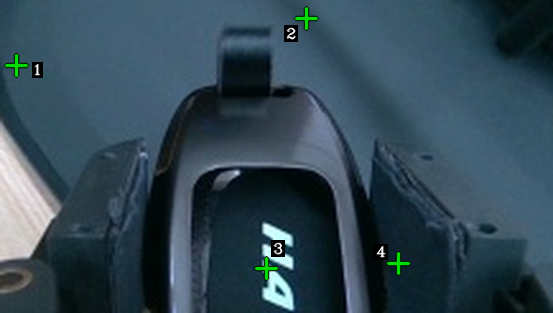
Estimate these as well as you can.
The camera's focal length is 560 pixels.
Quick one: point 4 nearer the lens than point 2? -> yes
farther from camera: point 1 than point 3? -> yes
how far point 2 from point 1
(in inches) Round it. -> 4
